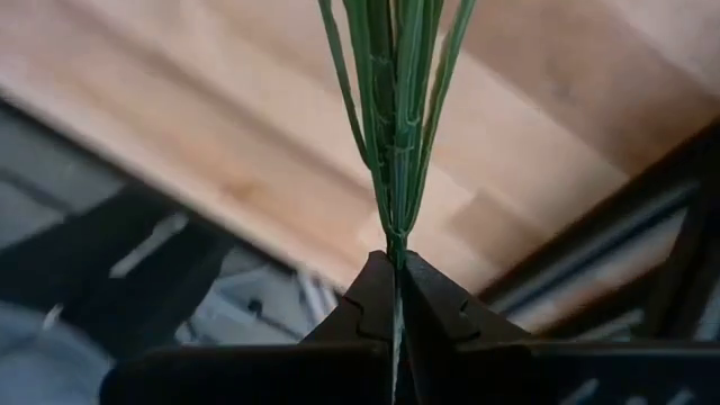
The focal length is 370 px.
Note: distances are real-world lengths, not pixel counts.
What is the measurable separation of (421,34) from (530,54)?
3.52 inches

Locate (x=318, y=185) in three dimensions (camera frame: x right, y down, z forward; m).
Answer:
(-0.029, -0.011, 0.218)

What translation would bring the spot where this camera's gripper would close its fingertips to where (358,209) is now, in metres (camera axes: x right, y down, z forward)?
(-0.016, -0.015, 0.112)

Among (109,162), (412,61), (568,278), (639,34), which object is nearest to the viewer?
(412,61)

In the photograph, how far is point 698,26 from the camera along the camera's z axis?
0.439 ft

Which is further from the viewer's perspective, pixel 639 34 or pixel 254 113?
pixel 254 113

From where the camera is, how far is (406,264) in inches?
3.65

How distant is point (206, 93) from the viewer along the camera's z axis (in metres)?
0.20

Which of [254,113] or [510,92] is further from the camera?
[254,113]

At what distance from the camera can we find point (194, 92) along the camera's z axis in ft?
0.66

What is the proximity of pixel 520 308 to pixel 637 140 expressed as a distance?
4.66 inches

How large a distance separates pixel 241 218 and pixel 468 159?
156mm

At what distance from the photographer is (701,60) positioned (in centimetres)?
13.9

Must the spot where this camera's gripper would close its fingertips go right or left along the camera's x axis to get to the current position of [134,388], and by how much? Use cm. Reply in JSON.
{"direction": "left", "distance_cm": 3.4}

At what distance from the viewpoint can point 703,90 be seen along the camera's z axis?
5.70 inches

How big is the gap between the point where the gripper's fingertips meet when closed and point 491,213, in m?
0.11

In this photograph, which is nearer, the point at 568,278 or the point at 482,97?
the point at 482,97

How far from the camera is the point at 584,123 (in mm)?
163

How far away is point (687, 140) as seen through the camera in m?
0.16

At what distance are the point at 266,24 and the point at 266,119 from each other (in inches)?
1.95

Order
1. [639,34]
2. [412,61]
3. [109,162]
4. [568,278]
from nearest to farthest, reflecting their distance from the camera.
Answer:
1. [412,61]
2. [639,34]
3. [568,278]
4. [109,162]

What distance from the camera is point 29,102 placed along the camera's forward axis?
0.764 feet

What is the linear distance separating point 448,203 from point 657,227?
103mm

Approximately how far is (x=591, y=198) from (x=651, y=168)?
0.093 feet

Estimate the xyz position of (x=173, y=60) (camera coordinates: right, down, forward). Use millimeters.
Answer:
(-103, -76, 192)

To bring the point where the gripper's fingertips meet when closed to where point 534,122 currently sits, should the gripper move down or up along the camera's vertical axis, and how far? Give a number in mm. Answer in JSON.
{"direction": "up", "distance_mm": 56}

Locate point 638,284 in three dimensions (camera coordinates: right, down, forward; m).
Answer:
(0.154, 0.046, 0.204)
